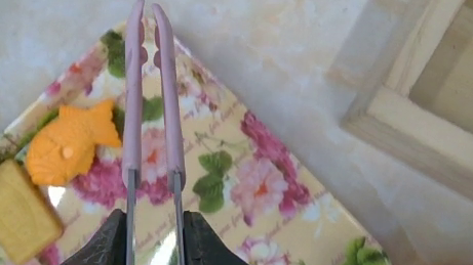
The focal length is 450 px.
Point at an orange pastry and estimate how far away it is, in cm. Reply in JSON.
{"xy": [62, 149], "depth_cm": 25.2}
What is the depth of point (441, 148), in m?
0.198
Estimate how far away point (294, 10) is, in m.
0.263
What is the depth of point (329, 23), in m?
0.260
